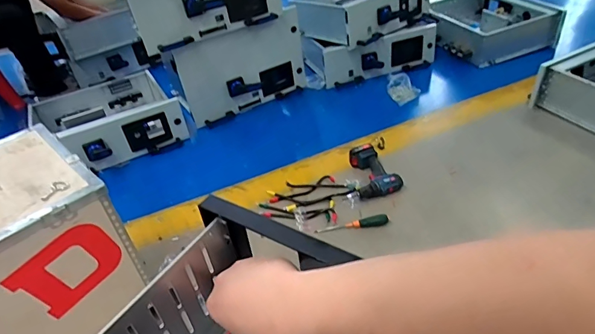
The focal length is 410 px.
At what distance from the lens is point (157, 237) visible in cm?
129.3

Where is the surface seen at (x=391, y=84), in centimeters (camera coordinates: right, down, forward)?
(42.3, -37.4, 184.2)

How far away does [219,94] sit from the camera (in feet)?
5.759

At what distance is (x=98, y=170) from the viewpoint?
1602 millimetres

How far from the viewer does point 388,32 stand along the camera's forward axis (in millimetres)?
1937

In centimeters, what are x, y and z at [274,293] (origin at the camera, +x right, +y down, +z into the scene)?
(-1.9, 10.5, 34.0)

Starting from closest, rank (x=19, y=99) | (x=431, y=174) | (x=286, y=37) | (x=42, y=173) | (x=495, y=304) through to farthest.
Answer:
(x=495, y=304)
(x=42, y=173)
(x=431, y=174)
(x=286, y=37)
(x=19, y=99)

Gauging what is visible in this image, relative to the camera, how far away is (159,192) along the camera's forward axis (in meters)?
1.712

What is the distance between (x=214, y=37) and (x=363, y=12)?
2.186ft

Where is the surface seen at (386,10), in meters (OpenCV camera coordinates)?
(0.408, -0.717, 1.873)

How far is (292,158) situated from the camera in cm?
168.6

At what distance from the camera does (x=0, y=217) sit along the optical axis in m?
0.741

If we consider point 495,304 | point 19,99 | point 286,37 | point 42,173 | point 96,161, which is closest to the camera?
point 495,304

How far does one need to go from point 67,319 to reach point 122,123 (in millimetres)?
912

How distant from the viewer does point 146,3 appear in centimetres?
143.8

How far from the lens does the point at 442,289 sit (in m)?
0.265

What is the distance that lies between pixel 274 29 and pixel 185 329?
5.054 ft

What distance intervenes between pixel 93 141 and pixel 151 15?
51.4cm

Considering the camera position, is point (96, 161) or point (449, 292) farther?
point (96, 161)

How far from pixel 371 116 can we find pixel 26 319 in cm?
147.8

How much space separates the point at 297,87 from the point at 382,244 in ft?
3.277
